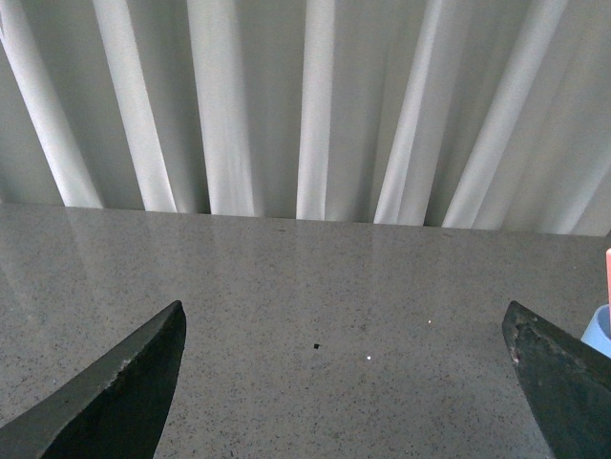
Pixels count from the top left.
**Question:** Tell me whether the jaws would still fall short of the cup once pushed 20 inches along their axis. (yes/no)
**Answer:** no

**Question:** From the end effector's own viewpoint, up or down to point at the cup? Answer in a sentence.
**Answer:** Shift down.

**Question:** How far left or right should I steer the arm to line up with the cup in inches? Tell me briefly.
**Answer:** Just about 9.3 inches right.

